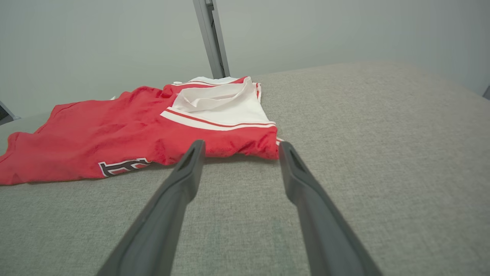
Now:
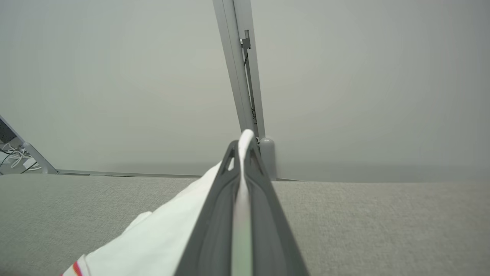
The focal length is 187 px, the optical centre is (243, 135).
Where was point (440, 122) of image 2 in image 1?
[348, 47]
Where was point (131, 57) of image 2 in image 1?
[135, 17]
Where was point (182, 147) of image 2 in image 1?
hidden
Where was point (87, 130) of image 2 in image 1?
[95, 87]
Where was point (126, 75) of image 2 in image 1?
[131, 32]
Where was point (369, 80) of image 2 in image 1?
[299, 21]
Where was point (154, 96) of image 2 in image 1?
[153, 48]
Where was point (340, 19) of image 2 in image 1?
out of view
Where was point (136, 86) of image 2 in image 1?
[139, 41]
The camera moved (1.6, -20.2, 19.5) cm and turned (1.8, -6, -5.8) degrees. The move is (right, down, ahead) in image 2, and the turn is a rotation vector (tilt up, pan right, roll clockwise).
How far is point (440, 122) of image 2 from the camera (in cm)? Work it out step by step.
Match in image 1: (348, 47)
Lens distortion: too large to triangulate
Depth by eye ≈ 37.1 cm
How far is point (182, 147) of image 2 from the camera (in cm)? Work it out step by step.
Match in image 1: hidden, so can't triangulate
Depth by eye ≈ 55.1 cm
